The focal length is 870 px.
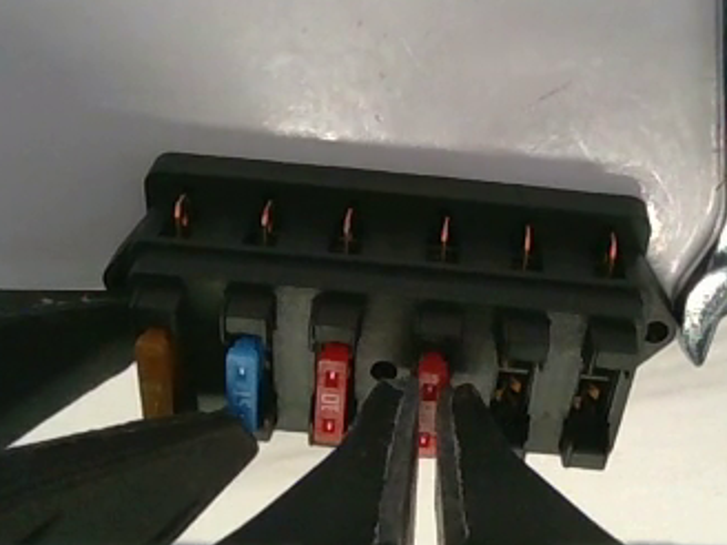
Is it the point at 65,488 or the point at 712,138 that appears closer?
the point at 65,488

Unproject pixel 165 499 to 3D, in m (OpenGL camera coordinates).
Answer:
(-0.032, -0.037, -0.146)

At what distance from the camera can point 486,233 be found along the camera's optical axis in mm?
159

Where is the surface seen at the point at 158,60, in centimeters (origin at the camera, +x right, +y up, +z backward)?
(-3.6, 3.7, -15.9)

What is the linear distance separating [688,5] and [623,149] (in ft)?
0.092

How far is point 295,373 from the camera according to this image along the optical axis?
0.163 m

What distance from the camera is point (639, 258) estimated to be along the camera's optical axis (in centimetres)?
15.7

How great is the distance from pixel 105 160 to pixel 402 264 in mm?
62

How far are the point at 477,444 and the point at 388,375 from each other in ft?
0.185

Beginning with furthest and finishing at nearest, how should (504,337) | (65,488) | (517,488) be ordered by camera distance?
(504,337) → (65,488) → (517,488)

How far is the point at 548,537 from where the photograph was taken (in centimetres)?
7.9

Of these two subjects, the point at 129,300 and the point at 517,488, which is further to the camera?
the point at 129,300

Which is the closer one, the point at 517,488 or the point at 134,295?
the point at 517,488

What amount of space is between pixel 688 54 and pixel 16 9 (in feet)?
0.382

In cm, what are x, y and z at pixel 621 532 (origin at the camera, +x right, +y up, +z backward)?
(6.7, -6.8, -21.9)

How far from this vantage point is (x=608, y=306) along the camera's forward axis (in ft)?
0.489

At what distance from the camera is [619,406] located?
0.158m

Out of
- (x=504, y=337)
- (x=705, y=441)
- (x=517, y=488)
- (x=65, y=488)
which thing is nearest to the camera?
(x=517, y=488)

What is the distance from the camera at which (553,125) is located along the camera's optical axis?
0.157 m

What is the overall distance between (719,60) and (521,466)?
3.43 inches

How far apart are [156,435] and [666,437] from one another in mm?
119

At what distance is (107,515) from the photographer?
135 millimetres

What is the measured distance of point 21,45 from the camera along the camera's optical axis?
6.30 inches
